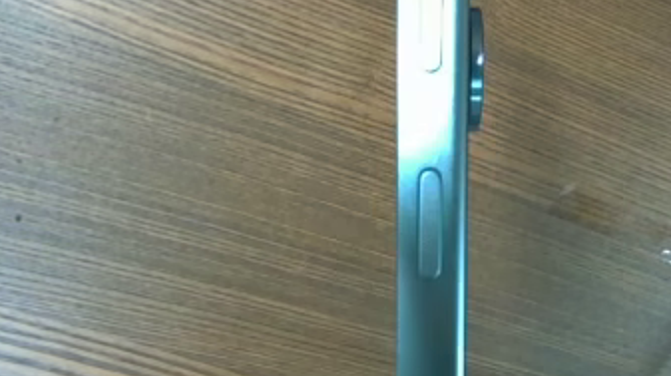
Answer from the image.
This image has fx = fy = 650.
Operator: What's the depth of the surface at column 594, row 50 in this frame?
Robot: 279 millimetres
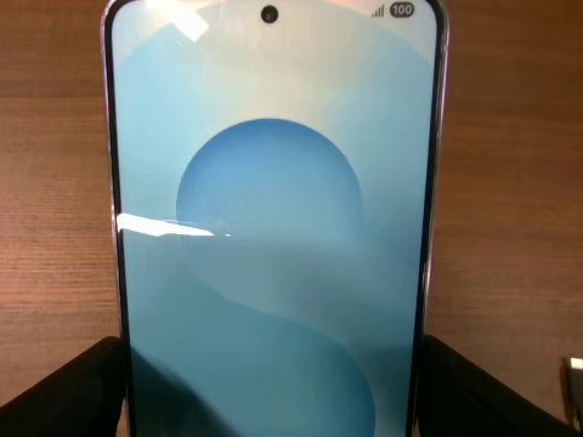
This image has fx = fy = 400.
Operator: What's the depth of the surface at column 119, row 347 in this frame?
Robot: 89 millimetres
